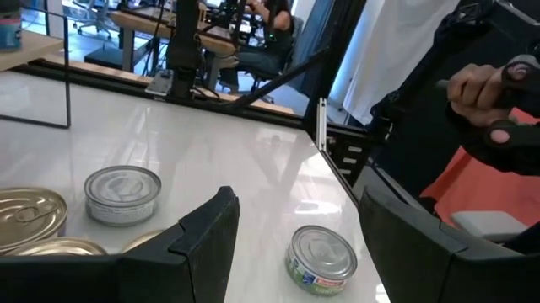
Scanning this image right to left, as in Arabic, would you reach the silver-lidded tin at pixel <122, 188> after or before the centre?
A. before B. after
B

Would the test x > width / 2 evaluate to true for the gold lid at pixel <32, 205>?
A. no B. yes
A

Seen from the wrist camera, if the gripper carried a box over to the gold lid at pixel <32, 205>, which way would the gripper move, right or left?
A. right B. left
B

